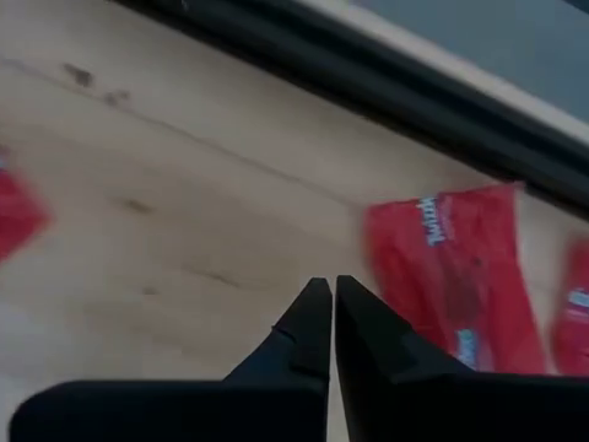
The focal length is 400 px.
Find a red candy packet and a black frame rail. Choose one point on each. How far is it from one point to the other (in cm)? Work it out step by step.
Red candy packet: at (442, 247), depth ≈ 15.0 cm
Black frame rail: at (277, 34), depth ≈ 13.9 cm
Offset across the image ≈ 9.7 cm
Depth offset = 15.0 − 13.9 = 1.1 cm
Distance = √(offset across the image² + depth offset²) = √(9.7² + 1.1²) = 9.8 cm
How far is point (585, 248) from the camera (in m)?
0.17
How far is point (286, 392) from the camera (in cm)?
3.6
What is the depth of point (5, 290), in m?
0.13
